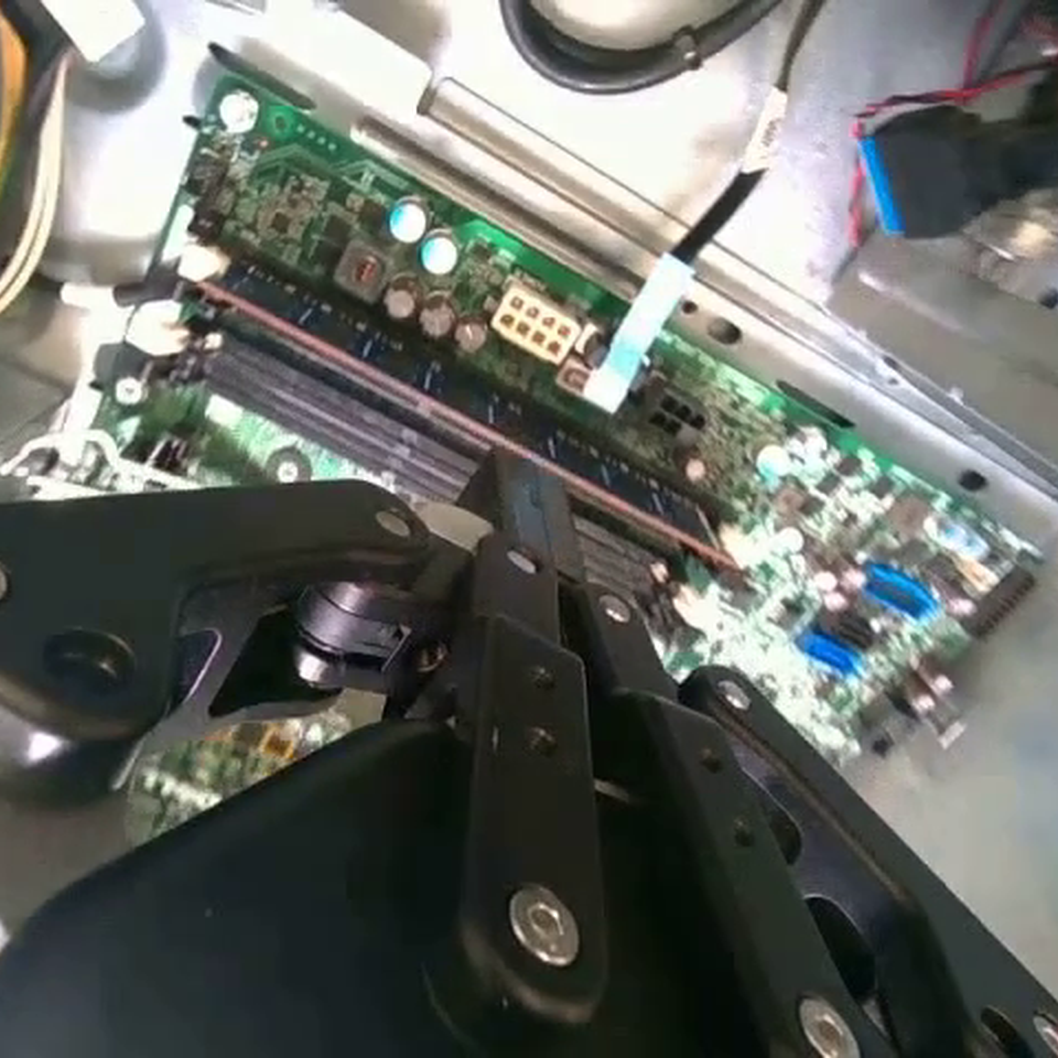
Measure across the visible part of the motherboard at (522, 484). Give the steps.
True size ≈ 23.7 cm
Edges: (174, 296), (959, 721)
Size in pixels = √((959 − 174)² + (721 − 296)²) = 893 px
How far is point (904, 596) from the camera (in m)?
0.24
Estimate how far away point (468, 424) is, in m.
0.19
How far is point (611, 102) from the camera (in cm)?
20.2
